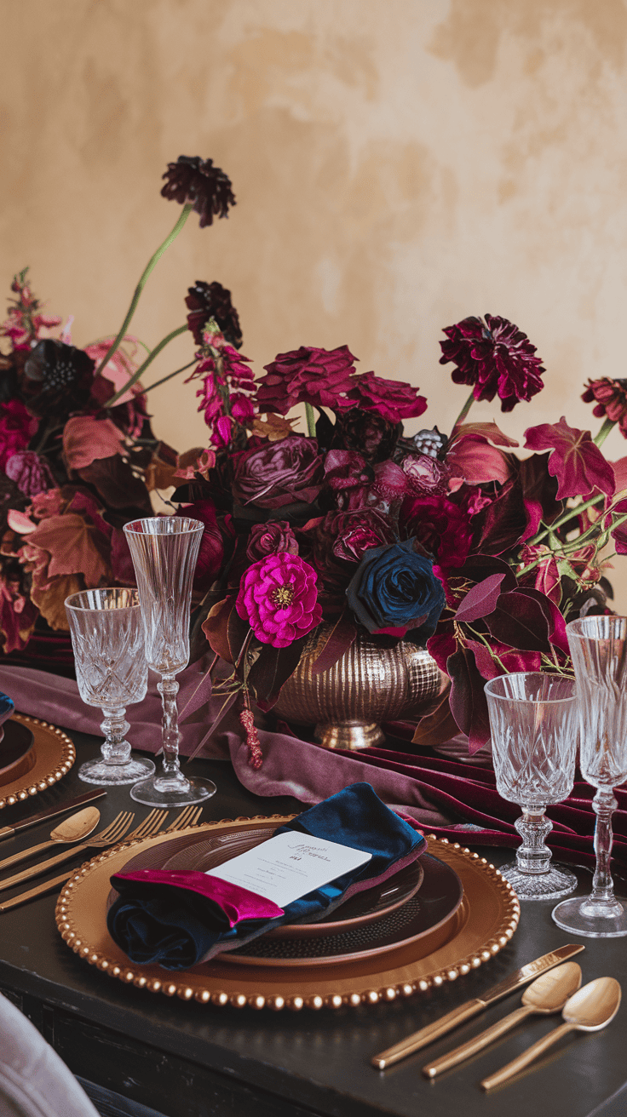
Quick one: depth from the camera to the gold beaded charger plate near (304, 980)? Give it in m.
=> The distance from the camera to the gold beaded charger plate near (304, 980) is 1.12 meters.
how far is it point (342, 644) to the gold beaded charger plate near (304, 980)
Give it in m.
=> Point (342, 644) and the gold beaded charger plate near (304, 980) are 0.43 meters apart.
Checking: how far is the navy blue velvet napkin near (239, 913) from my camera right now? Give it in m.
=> The navy blue velvet napkin near (239, 913) is at a depth of 1.13 meters.
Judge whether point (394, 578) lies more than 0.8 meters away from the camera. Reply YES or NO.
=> YES.
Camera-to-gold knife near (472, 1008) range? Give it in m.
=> The camera sees the gold knife near (472, 1008) at a depth of 1.09 meters.
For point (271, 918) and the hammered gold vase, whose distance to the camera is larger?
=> Of the pair point (271, 918) and the hammered gold vase, the one farther out is the hammered gold vase.
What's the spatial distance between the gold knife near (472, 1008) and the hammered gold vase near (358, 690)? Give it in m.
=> The Euclidean distance from the gold knife near (472, 1008) to the hammered gold vase near (358, 690) measures 0.49 meters.
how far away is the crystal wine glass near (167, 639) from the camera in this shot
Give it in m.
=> The distance between the lens and the crystal wine glass near (167, 639) is 1.49 meters.
